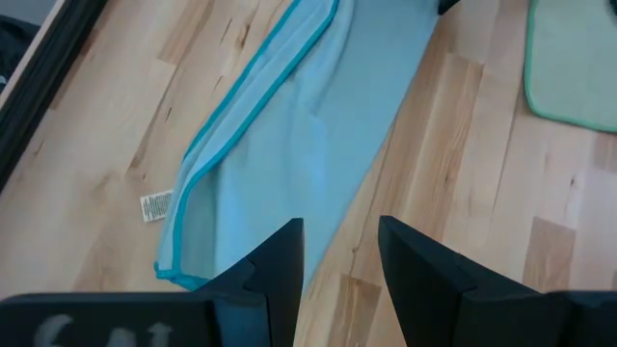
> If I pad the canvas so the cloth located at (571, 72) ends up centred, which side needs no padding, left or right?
left
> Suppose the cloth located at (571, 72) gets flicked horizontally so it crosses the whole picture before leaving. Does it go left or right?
left
